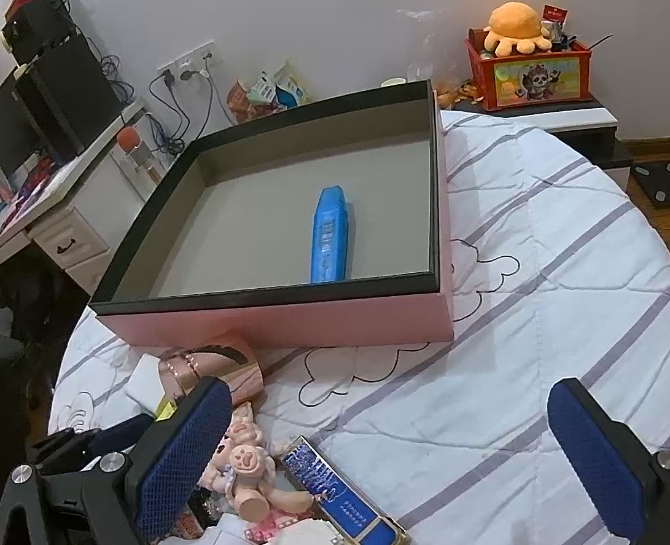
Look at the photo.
> The spot at pixel (555, 458) and the spot at pixel (177, 388): which is further from the camera?
The spot at pixel (177, 388)
> For this image, is the spot at pixel (201, 384) less than 0.05 metres away from the camera? (Y/N)
N
> Depth of the spot at pixel (390, 281) from the viewer, in m?
About 0.180 metres
> Between the spot at pixel (273, 402) and the spot at pixel (229, 52), which is at greater depth?
The spot at pixel (229, 52)
> Not the pixel distance, the real one: how far is the spot at pixel (229, 52) from the spot at pixel (201, 384), in m?
About 1.258 metres
